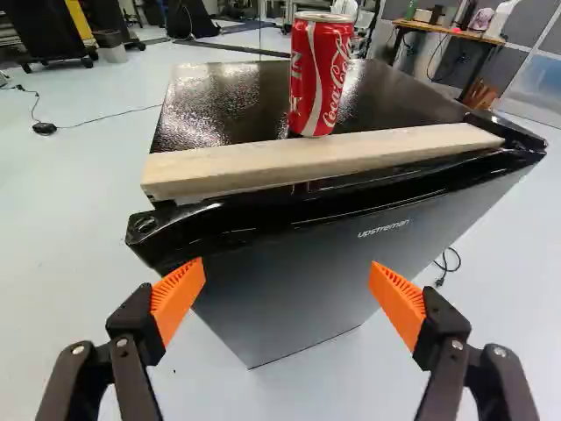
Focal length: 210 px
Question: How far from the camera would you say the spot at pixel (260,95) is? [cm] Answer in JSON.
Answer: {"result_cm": 34.8}

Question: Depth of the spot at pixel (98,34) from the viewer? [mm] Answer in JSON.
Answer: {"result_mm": 2764}

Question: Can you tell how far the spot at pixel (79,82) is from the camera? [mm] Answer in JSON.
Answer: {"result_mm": 2435}

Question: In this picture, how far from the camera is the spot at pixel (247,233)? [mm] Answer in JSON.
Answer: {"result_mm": 199}

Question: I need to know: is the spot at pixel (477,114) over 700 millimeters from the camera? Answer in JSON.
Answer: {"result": false}

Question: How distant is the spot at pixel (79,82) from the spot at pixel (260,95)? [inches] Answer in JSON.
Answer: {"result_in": 140.6}

